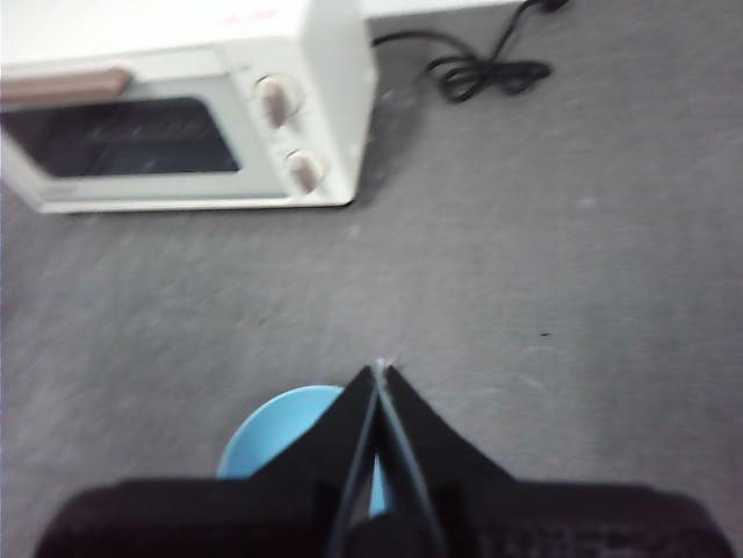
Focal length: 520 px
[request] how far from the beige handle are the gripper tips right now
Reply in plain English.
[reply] That's about 0.390m.
